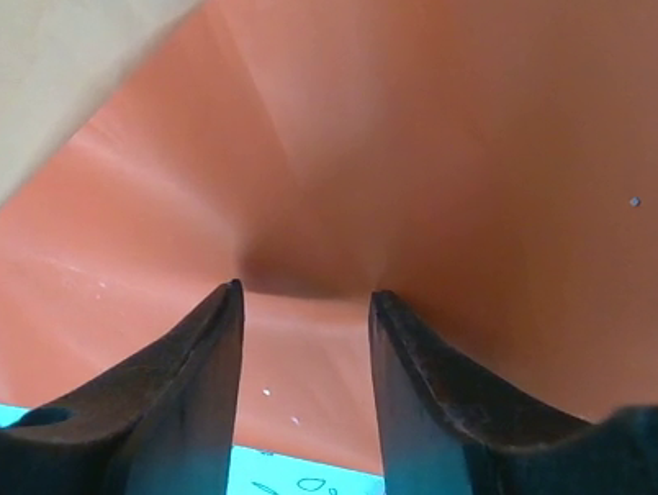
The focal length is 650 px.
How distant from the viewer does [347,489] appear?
18.0 cm

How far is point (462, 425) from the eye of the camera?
73 mm

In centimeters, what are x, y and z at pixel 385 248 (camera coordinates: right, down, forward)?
(1.2, 0.0, 14.2)

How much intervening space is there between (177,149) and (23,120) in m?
0.044

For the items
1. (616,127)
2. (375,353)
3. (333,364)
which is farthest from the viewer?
(333,364)

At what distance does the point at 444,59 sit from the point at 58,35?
8.8 cm

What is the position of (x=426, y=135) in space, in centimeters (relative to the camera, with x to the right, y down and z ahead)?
(1.9, -2.3, 12.9)

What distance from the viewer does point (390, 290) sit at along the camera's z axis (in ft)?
0.472

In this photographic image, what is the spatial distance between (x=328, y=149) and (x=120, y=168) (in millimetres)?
53

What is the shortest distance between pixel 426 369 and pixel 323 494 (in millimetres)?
103

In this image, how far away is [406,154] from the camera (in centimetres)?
13.2

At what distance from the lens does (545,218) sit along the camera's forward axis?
5.13 inches

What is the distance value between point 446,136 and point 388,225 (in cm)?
2.3

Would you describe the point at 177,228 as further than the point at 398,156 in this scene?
Yes

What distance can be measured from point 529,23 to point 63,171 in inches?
4.48

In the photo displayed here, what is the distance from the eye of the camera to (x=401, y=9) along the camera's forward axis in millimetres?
119

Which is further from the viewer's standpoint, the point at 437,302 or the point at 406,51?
the point at 437,302

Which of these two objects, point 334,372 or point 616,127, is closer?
point 616,127

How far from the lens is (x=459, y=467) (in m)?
0.063

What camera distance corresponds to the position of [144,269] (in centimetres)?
16.4

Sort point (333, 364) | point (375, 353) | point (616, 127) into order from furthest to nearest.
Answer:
point (333, 364), point (375, 353), point (616, 127)

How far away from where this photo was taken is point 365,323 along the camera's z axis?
0.154 metres

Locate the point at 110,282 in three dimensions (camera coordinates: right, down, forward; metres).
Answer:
(-0.058, 0.009, 0.169)
